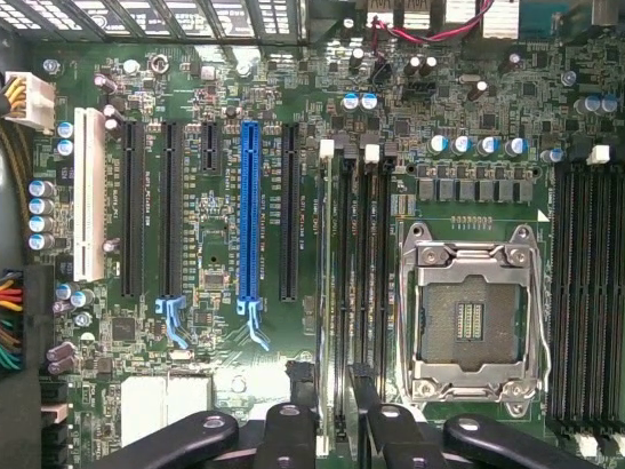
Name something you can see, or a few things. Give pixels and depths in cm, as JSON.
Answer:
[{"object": "ram", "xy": [323, 288], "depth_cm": 23.3}, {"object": "socket", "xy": [471, 316], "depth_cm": 23.3}]

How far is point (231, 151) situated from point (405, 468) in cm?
18.4

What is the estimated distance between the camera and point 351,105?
22.5 centimetres

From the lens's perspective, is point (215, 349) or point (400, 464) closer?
point (400, 464)

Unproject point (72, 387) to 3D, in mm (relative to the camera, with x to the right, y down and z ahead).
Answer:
(-127, 81, 235)

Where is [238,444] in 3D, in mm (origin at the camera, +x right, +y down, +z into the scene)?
(-16, 45, 96)

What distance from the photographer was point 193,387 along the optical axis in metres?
0.229

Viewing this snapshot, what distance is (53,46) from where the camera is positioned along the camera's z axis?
23.1 cm

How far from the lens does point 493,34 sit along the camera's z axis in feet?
0.672

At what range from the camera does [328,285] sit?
0.232 m

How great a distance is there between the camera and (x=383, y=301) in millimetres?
234

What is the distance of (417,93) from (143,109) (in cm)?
14.0

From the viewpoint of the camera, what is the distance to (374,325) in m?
0.234

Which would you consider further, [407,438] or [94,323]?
[94,323]

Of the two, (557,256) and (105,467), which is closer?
(105,467)

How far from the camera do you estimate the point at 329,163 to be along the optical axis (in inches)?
8.69

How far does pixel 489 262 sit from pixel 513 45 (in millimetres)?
114

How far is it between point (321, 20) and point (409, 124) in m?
0.069
